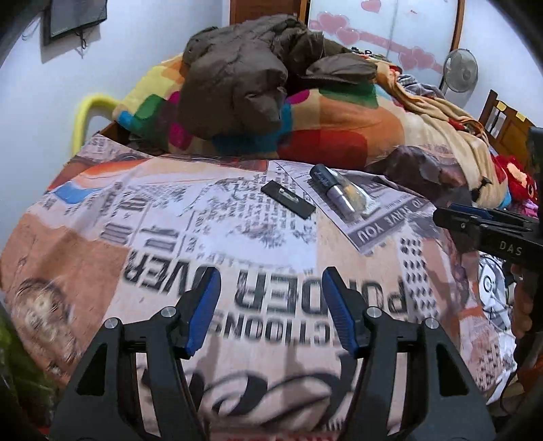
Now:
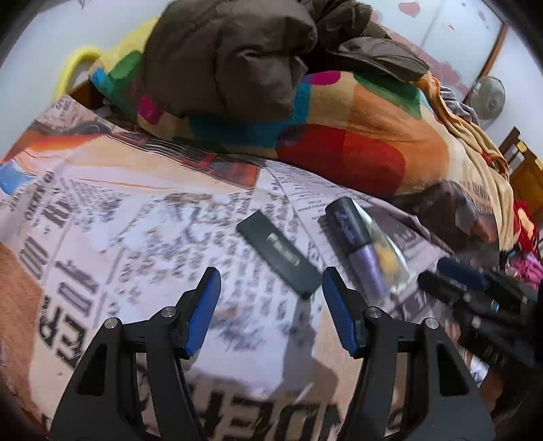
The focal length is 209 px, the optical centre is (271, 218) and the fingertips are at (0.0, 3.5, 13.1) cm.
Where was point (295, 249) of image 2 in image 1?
[295, 195]
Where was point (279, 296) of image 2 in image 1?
[290, 218]
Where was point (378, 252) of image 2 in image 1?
[345, 189]
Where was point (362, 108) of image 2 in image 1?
[328, 111]
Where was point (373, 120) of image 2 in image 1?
[337, 118]
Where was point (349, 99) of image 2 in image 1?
[318, 107]
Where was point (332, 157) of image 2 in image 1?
[313, 149]
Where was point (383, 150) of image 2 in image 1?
[348, 136]
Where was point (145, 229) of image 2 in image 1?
[207, 199]
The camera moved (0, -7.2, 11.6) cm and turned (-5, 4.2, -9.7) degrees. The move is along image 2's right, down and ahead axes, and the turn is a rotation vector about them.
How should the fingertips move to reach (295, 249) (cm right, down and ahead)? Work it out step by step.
Match in image 1: (295, 195)
Lens distortion: small
With the camera's turn undone = (295, 195) rotated by (5, -4.2, 9.7) degrees = (285, 180)
Parallax in y = 180 - 249 = -69 px
Pixels from centre = 180 - 218 = -38 px
Depth = (focal length · move down - pixels from centre · move ahead) / parallax = (209 · (-7.2) - (-38) · 11.6) / (-69) = (-1504.8 - (-440.8)) / (-69) = -1064 / (-69) = 15.4 cm
Right of the camera = (x - centre x) · depth / focal length = (295 - 271) · 15.4 / 209 = 1.8 cm
Down from the camera = (y - centre y) · depth / focal length = (249 - 218) · 15.4 / 209 = 2.3 cm
Offset = (right, down, depth) - fingertips = (1.8, 2.3, 15.4) - (0.0, 3.5, 13.1) = (1.8, -1.2, 2.3) cm
Would closing now pinch that exact spot? no
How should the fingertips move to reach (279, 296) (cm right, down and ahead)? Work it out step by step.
Match in image 1: (290, 218)
Lens distortion: small
With the camera's turn undone = (290, 218) rotated by (5, -4.2, 9.7) degrees = (276, 202)
Parallax in y = 202 - 296 = -94 px
Pixels from centre = 202 - 218 = -16 px
Depth = (focal length · move down - pixels from centre · move ahead) / parallax = (209 · (-7.2) - (-16) · 11.6) / (-94) = (-1504.8 - (-185.6)) / (-94) = -1319.2 / (-94) = 14.0 cm
Right of the camera ≈ 0.6 cm
Down from the camera ≈ 5.4 cm
Offset = (right, down, depth) - fingertips = (0.6, 5.4, 14.0) - (0.0, 3.5, 13.1) = (0.6, 1.9, 0.9) cm
Would closing now pinch that exact spot? no
